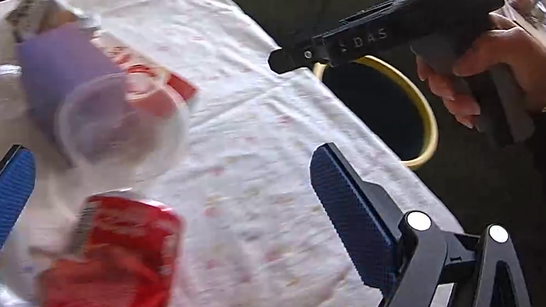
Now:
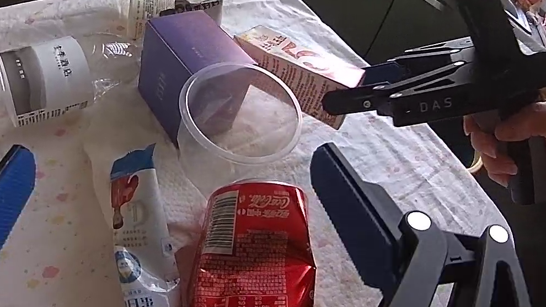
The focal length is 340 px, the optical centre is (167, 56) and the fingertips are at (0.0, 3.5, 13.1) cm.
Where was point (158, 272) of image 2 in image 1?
[20, 291]
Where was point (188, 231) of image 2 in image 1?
[57, 252]
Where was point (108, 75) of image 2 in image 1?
[0, 94]
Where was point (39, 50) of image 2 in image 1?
out of view
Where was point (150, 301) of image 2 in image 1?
out of view
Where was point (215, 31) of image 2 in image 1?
[85, 49]
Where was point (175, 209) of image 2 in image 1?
[43, 231]
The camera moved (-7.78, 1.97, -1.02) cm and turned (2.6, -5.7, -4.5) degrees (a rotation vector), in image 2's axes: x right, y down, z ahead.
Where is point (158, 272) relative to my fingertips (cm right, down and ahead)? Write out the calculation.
In image 1: (20, 291)
Lens distortion: too large to triangulate
Estimated depth: about 16.1 cm
Right of the camera: about -0.6 cm
Down from the camera: about 12.0 cm
From the fingertips = (right, down, depth) - fingertips = (-0.6, 12.0, 16.1) - (0.0, 3.5, 13.1) = (-0.6, 8.5, 3.0) cm
If I closed now, would that point be between the fingertips? no
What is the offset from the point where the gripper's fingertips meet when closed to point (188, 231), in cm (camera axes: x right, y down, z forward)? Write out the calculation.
In image 1: (57, 252)
Lens distortion: too large to triangulate
Estimated depth: about 19.2 cm
Right of the camera: about 1.3 cm
Down from the camera: about 10.9 cm
From the fingertips = (right, down, depth) - fingertips = (1.3, 10.9, 19.2) - (0.0, 3.5, 13.1) = (1.3, 7.4, 6.1) cm
If I closed now, would that point be between the fingertips? no
